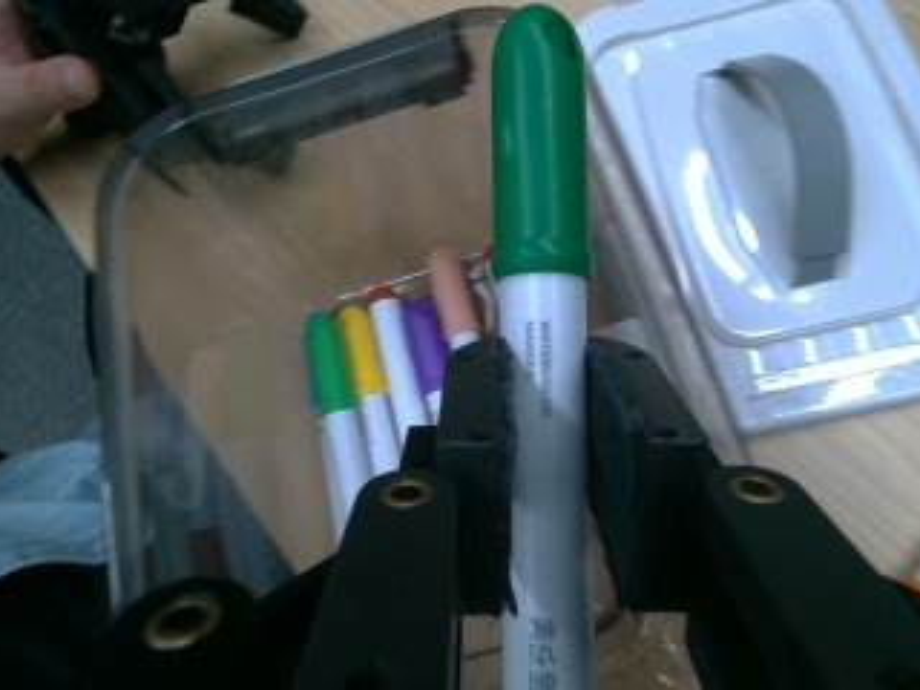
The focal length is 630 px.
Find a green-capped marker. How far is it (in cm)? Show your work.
Location: (541, 242)
Edges: (493, 142), (585, 142)
Size in pixels = 585 - 493 = 92 px
Real size ≈ 1.5 cm
Distance = focal length * real size / size in pixels = 630 * 1.5 / 92 = 10.3 cm
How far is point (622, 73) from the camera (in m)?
0.329
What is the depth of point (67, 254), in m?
1.139
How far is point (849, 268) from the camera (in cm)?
27.9
